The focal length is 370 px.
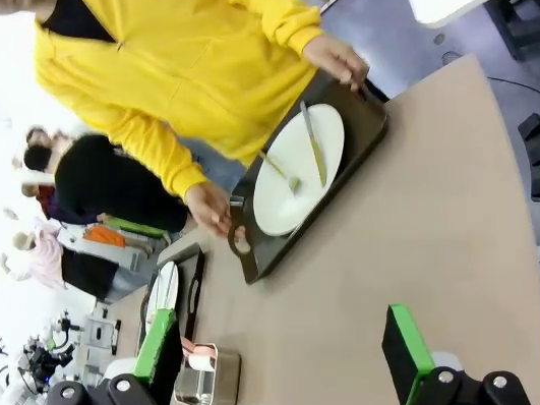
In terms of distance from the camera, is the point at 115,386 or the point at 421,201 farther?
the point at 421,201

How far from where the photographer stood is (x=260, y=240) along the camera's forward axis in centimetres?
71.7

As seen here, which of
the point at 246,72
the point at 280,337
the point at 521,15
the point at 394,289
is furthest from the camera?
the point at 521,15

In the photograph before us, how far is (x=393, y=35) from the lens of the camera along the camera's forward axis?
6.184 feet

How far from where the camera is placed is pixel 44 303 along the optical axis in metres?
3.601

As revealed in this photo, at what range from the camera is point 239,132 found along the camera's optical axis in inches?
32.13

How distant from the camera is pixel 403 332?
0.112m

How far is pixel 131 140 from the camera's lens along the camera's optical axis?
2.659 feet

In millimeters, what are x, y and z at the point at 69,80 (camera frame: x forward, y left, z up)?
(677, 428, 261)

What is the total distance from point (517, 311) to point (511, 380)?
26.4 cm

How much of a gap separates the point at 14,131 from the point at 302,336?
16.870 ft

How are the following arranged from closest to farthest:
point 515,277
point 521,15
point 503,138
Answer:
point 515,277 → point 503,138 → point 521,15

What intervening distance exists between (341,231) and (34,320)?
4.265 metres

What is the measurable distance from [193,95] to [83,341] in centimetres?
212.1

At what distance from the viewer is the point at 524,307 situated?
0.275 metres

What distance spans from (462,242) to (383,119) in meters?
0.234

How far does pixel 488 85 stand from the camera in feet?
1.299

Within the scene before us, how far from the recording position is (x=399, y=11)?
6.281 ft

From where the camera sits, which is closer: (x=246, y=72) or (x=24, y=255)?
(x=246, y=72)

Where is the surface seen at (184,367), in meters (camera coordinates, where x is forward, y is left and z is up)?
(0.718, 0.186, -0.350)

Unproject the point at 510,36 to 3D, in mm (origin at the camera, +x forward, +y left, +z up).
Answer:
(1155, -952, 688)

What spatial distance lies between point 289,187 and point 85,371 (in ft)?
12.621

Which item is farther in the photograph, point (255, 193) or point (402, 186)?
point (255, 193)
